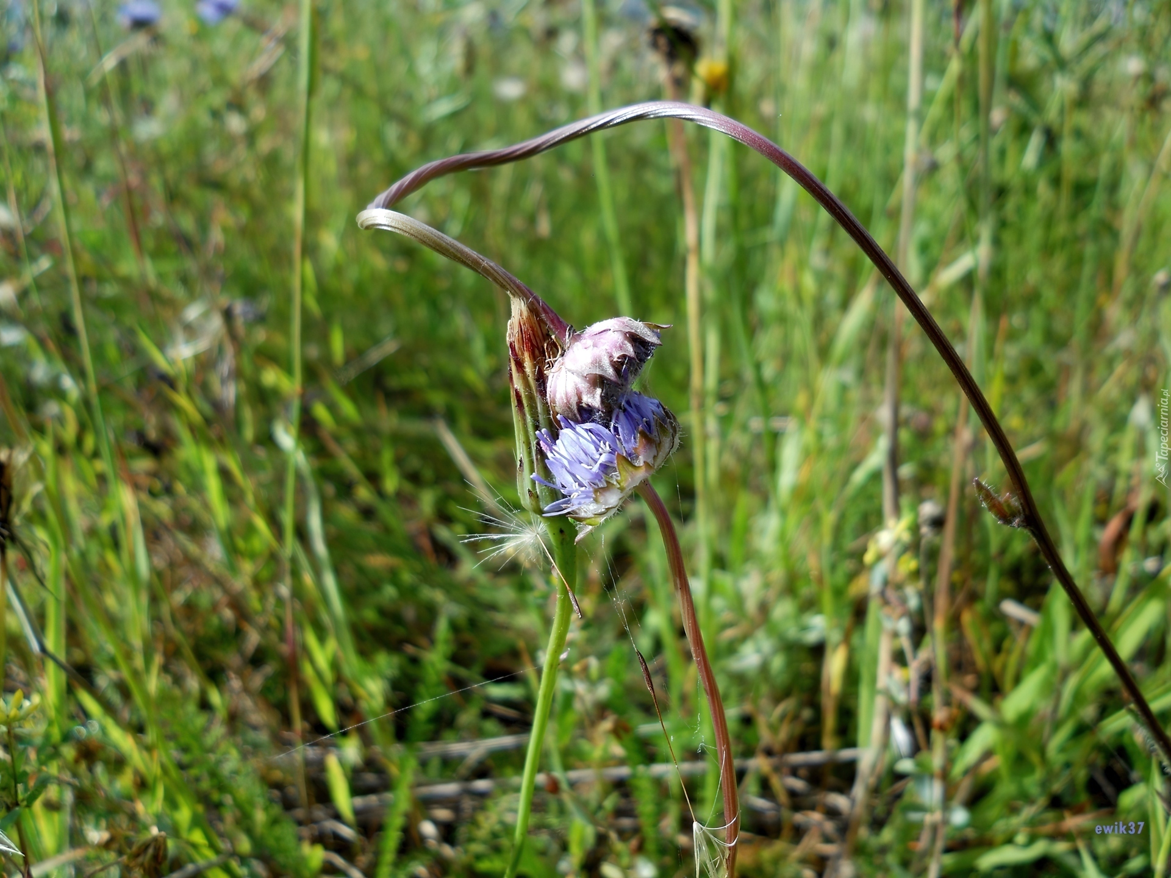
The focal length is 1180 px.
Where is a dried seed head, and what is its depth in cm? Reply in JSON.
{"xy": [530, 397], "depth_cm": 14.4}
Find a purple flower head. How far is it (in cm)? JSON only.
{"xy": [605, 458], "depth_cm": 13.9}
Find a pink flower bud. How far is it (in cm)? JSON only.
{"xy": [600, 366], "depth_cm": 13.5}
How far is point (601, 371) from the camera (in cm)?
13.5
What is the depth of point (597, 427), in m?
0.137
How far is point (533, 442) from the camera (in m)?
0.145
